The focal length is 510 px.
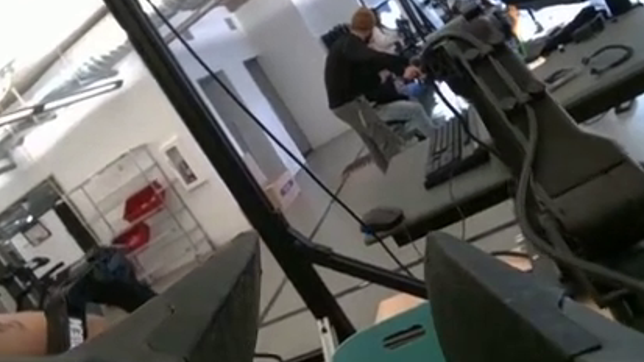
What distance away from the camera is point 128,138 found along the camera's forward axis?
5128 mm

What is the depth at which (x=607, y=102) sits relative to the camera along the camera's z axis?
0.96 metres

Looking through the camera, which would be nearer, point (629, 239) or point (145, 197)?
point (629, 239)

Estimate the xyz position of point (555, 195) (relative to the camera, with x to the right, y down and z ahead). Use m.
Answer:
(0.164, 0.010, 0.363)

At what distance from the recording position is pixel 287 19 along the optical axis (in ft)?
17.81

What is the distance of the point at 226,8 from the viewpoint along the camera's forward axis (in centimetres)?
542.6

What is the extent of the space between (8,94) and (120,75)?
104.2 centimetres

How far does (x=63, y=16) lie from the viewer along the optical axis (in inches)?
172.85

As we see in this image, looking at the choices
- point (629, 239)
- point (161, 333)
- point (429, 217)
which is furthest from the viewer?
point (429, 217)

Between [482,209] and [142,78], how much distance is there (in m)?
4.64

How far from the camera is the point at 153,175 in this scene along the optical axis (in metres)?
5.20

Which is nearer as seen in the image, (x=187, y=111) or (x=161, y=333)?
(x=161, y=333)

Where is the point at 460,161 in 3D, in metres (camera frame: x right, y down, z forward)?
(0.327, -0.047, 1.214)

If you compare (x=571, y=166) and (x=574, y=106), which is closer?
(x=571, y=166)

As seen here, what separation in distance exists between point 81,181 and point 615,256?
5.49m

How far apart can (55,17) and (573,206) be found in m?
4.95

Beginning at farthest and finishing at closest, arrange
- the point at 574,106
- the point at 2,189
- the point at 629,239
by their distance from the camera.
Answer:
the point at 2,189, the point at 574,106, the point at 629,239

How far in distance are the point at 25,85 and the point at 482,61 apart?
5299 millimetres

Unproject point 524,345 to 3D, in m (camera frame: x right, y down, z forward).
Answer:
(0.028, 0.022, 0.071)

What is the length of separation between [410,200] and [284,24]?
4606mm

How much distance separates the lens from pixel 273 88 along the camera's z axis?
560.1 cm

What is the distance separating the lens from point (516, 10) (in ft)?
4.40

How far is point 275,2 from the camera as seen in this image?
5.39 m
